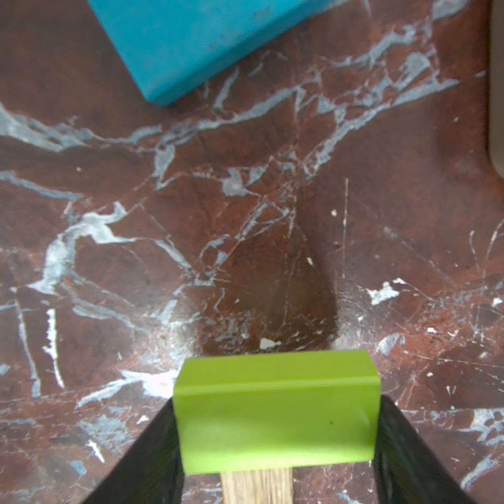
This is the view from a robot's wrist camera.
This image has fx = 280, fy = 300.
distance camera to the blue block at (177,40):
7.1 centimetres
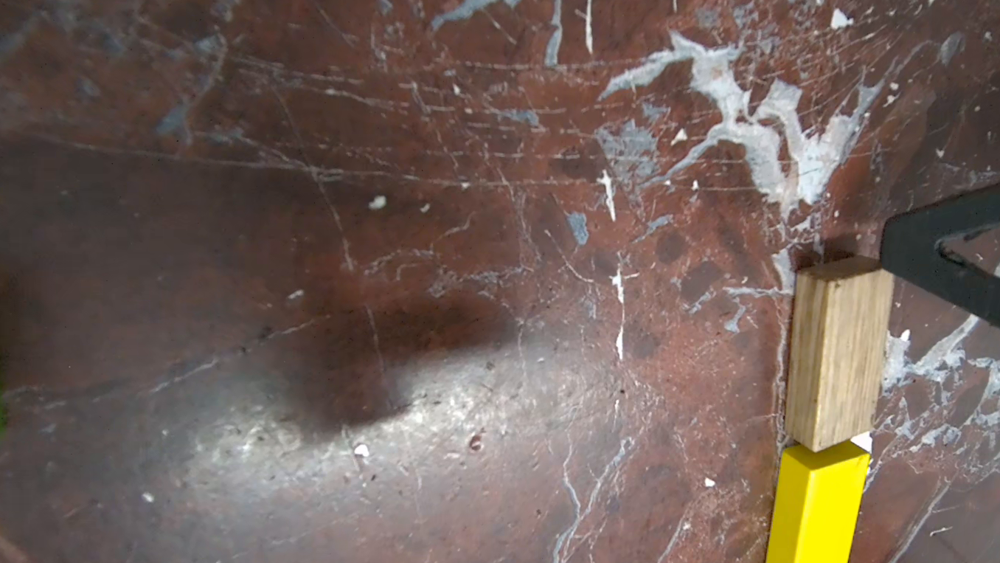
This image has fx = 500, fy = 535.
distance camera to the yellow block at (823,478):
18.0 centimetres
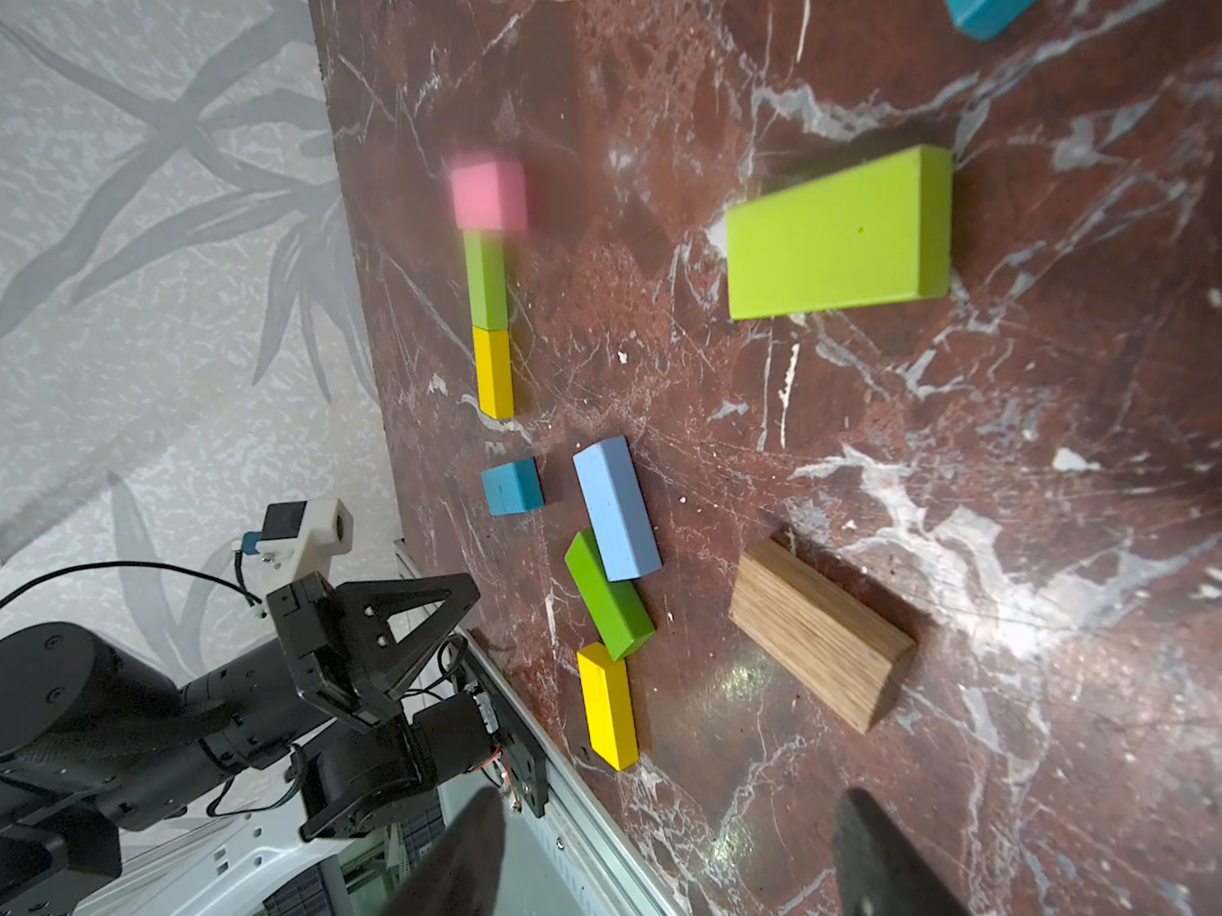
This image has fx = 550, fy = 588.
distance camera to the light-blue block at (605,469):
25.2 centimetres
